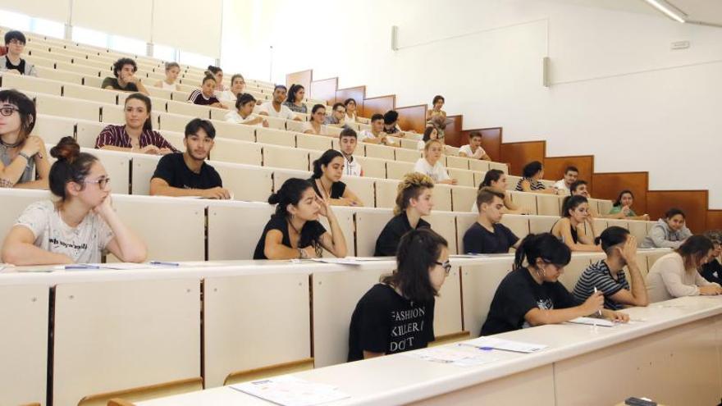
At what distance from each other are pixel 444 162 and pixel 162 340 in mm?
4066

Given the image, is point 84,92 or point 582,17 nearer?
point 84,92

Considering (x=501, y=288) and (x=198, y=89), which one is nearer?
(x=501, y=288)

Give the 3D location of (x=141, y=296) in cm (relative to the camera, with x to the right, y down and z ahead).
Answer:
(-49, 21, 134)

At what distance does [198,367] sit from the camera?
1.42 metres

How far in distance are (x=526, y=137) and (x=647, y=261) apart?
321 centimetres

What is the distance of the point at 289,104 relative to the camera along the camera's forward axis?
19.2 ft

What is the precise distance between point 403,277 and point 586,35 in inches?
206

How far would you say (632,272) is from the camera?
8.20ft

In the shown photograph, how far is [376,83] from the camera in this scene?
798 centimetres

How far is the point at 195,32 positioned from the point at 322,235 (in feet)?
25.6

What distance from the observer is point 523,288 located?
6.46 feet

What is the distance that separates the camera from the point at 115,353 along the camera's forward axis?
4.22 feet

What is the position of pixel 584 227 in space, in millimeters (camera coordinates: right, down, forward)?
(1453, 160, 3889)

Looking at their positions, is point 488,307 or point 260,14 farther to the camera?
point 260,14

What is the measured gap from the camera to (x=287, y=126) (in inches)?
195

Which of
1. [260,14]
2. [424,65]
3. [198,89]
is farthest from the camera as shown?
[260,14]

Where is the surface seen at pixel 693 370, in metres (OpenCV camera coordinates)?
(1.16, 0.58, 2.08)

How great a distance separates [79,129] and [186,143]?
2.09 feet

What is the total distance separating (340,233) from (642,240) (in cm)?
333

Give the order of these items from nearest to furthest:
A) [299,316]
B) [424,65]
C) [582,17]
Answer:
[299,316], [582,17], [424,65]

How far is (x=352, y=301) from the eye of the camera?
178cm

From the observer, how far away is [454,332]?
2.06m
